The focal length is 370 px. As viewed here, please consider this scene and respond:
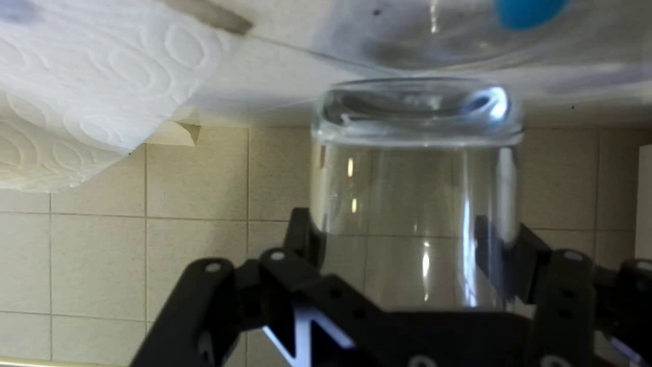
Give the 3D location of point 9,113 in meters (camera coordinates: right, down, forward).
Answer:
(-0.133, -0.030, 0.156)

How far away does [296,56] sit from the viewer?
0.135 m

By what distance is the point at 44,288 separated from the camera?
1.306 feet

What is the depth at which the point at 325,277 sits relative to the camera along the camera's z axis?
0.329ft

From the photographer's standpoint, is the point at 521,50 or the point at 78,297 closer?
the point at 521,50

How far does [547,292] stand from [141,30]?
122mm

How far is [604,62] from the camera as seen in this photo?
13.7cm

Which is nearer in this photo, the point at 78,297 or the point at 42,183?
the point at 42,183

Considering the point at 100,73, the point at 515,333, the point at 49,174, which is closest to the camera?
the point at 515,333

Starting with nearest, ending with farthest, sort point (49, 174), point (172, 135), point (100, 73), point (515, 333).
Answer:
1. point (515, 333)
2. point (100, 73)
3. point (49, 174)
4. point (172, 135)

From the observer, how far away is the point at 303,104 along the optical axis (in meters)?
0.235

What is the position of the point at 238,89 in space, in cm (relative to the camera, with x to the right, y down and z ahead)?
(-4.7, -5.0, 19.5)

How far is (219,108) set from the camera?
260 mm

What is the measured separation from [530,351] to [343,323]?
3.7 centimetres

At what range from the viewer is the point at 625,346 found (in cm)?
11.2

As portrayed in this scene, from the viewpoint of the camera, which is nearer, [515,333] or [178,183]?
[515,333]

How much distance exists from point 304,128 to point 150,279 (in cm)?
22.2

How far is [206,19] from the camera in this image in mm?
94

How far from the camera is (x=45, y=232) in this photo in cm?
39.5

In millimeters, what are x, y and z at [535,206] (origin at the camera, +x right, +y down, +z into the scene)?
(190, 19, 345)

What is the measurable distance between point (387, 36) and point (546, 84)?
98 mm

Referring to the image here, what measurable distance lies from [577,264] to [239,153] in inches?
12.21

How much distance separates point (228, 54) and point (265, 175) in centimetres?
26.3
